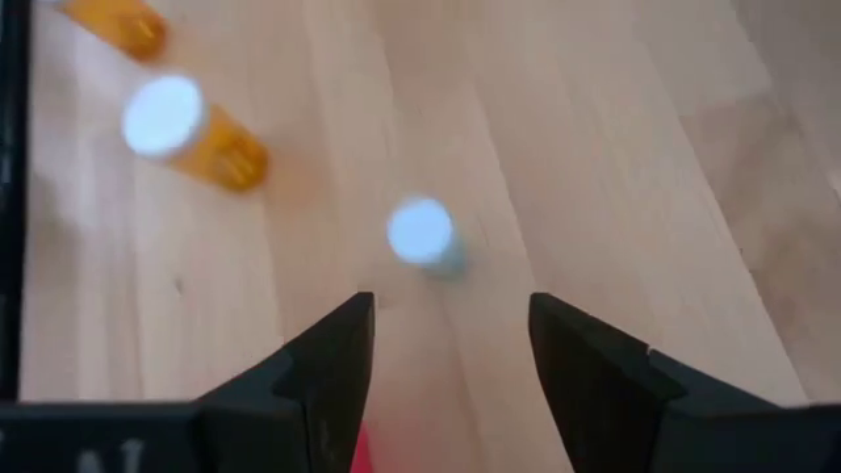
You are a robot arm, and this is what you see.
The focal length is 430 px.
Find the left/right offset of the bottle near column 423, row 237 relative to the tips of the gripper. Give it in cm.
0.9 centimeters left

